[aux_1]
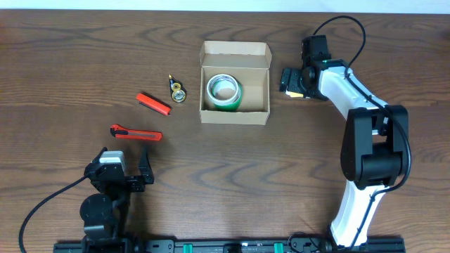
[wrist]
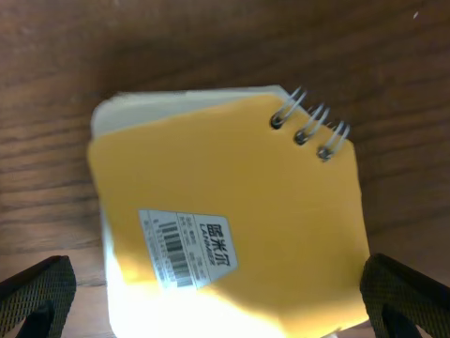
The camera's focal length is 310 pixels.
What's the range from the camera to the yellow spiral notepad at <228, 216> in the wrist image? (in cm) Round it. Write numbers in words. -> nine centimetres
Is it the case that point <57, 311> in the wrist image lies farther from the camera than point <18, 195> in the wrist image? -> no
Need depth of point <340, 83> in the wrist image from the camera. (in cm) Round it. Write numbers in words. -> ten centimetres
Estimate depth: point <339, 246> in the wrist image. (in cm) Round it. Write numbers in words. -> nine centimetres
